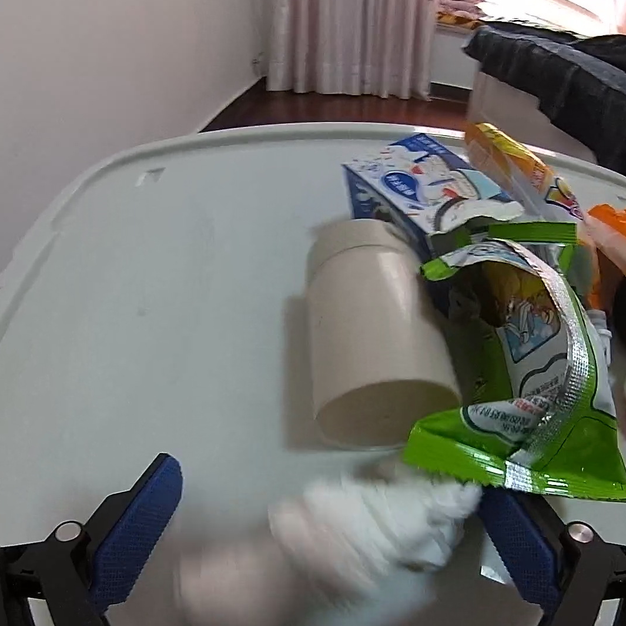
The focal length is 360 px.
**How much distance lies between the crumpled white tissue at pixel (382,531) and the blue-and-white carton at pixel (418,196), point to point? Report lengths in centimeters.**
Approximately 13.3 cm

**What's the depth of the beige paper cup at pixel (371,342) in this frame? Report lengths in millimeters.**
Approximately 104 mm

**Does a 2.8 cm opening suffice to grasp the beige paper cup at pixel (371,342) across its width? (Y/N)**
N

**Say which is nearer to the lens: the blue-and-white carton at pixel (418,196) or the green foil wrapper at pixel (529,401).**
The green foil wrapper

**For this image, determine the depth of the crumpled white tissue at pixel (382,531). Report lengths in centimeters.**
Approximately 8.2 cm

